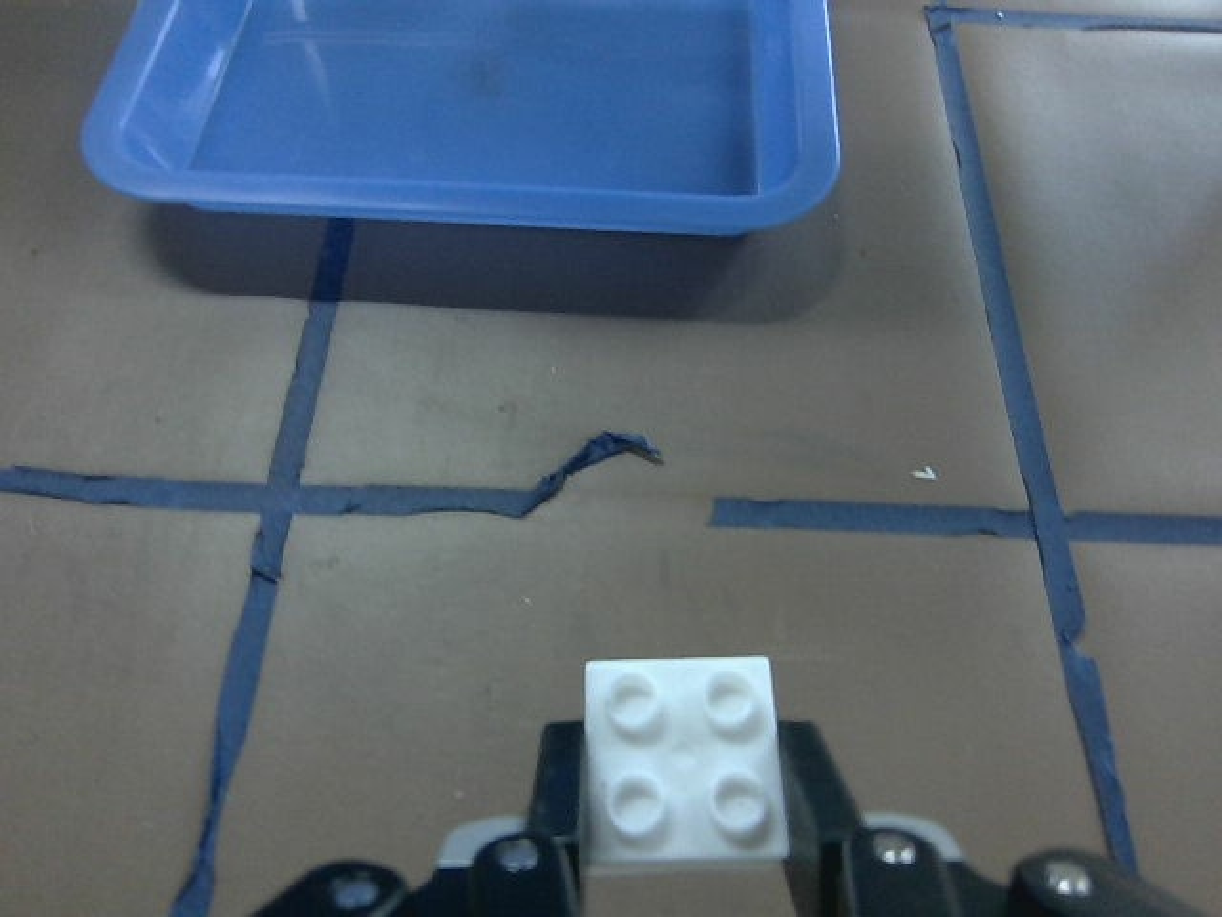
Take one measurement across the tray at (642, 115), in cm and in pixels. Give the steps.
Real size ≈ 26.1 cm
Edges: (88, 117), (835, 117)
Apparent size = 835 − 88 = 747 px
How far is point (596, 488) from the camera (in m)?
0.28
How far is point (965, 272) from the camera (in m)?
0.32
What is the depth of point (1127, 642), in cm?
26.0
